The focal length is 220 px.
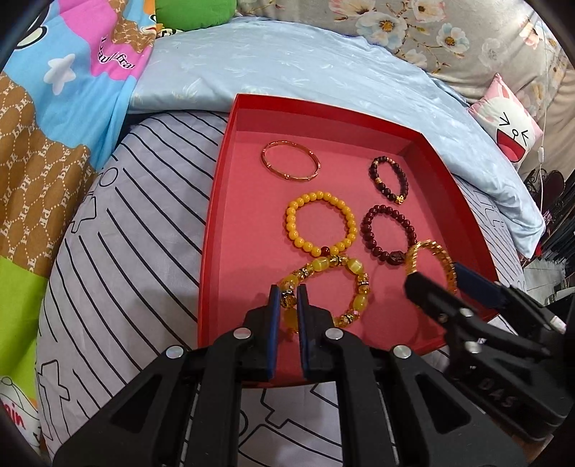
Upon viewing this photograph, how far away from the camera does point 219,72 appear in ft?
0.766

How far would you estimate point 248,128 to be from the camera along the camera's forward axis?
0.225 m

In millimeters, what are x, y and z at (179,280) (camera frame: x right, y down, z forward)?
(-75, 33, 139)

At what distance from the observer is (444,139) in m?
0.290

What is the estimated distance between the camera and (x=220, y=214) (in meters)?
0.155

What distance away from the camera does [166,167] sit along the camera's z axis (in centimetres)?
18.5

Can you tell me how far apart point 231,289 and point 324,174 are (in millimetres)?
145

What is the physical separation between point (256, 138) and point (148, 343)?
0.218m

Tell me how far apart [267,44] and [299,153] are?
38.1 centimetres

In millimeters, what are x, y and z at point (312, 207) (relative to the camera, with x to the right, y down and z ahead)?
(22, -22, 191)

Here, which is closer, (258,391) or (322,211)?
(258,391)

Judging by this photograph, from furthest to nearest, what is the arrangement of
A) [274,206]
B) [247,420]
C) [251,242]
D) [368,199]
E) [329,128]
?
[329,128]
[368,199]
[274,206]
[251,242]
[247,420]

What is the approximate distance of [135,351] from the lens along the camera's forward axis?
0.105 m

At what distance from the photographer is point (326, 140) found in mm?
247

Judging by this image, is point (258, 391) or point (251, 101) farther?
point (251, 101)

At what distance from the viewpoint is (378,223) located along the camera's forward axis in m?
0.198

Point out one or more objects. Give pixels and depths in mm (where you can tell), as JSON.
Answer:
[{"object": "red bead bracelet", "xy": [370, 234]}, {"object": "gold open bangle", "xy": [428, 246]}, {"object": "pink cartoon pillow", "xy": [507, 122]}, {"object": "pale blue quilt", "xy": [288, 61], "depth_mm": 308}, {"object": "colourful cartoon blanket", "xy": [54, 108]}, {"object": "red tray", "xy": [230, 144]}]

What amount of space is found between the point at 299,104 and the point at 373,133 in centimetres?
9.8
